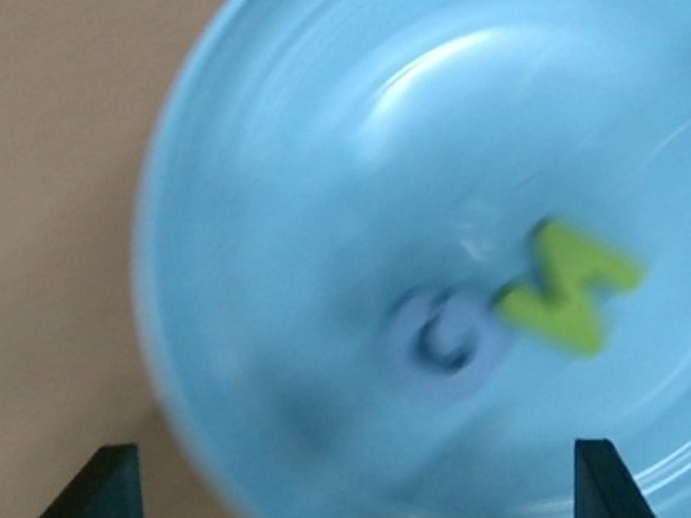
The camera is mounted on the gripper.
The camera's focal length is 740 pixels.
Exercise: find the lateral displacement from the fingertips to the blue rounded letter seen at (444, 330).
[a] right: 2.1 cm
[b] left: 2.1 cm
a
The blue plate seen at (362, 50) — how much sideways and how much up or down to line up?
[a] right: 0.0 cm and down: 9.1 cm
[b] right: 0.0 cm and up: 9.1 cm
b
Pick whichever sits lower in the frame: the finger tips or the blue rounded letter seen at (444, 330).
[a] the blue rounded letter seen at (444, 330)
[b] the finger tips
b
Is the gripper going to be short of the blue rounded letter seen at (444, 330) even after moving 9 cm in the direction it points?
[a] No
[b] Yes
a
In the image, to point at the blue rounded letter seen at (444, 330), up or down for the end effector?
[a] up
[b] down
a
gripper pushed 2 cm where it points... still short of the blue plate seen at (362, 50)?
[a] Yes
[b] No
a
